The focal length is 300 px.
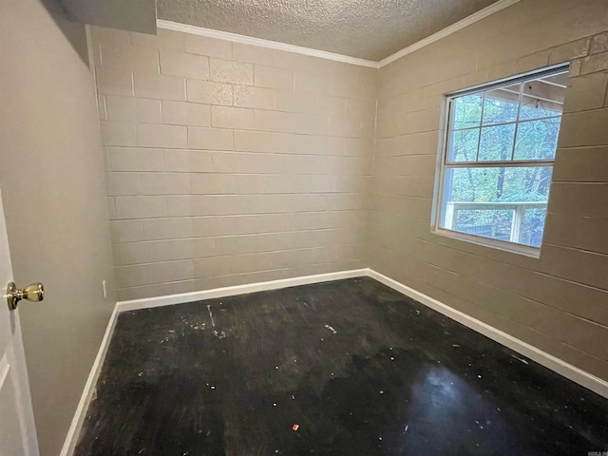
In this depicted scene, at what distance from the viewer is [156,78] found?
274cm

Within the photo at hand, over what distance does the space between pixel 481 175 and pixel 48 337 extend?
3.16 meters

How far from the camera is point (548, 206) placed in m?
2.12

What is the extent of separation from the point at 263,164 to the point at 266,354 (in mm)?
1914

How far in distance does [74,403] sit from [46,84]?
1588 millimetres

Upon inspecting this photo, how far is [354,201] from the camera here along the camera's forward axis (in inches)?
151

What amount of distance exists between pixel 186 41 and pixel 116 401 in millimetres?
2906

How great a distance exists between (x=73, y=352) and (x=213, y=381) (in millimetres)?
812

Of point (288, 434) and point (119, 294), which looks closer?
point (288, 434)

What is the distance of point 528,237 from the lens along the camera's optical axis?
2352mm

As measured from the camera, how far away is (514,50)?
227 centimetres

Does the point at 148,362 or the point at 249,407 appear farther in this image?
the point at 148,362

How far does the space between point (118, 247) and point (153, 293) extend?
1.85ft

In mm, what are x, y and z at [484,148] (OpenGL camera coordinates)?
(1574, 694, -2664)

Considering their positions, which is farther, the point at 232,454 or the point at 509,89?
the point at 509,89

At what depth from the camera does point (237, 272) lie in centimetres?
339

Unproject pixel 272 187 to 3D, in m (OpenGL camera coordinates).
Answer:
(-0.35, 0.45, -3.37)

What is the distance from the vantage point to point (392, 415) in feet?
5.69

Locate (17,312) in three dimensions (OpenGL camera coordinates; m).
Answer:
(-0.86, -0.25, -0.92)

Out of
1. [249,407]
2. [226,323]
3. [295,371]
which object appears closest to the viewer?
[249,407]

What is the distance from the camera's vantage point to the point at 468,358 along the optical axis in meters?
2.28

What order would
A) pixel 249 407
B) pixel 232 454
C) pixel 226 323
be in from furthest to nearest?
pixel 226 323 > pixel 249 407 > pixel 232 454

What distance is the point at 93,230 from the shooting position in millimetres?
2191
